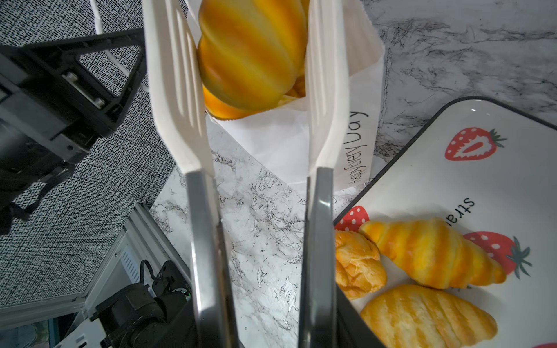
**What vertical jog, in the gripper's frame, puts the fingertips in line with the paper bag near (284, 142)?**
3.4 centimetres up

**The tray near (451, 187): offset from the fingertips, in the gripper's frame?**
25.3 centimetres to the right, 5.9 centimetres down and 18.0 centimetres forward

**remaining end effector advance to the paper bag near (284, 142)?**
About 9.1 centimetres

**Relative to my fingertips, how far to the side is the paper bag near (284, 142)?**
0.5 centimetres to the right

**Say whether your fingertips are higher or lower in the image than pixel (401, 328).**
Higher

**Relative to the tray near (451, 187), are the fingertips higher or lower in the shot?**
Lower

